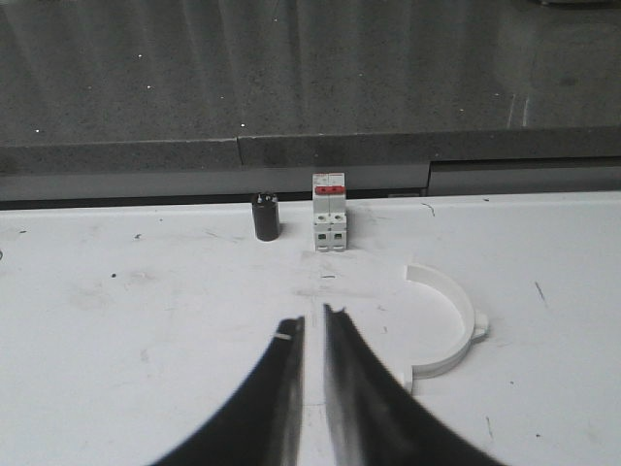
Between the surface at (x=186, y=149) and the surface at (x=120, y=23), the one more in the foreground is the surface at (x=186, y=149).
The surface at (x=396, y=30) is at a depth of 79 centimetres.
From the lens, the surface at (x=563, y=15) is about 80 centimetres away.
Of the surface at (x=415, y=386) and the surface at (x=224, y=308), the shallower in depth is the surface at (x=415, y=386).
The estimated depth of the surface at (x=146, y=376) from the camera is 42 centimetres.
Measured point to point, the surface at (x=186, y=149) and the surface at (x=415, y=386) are 36 centimetres apart.
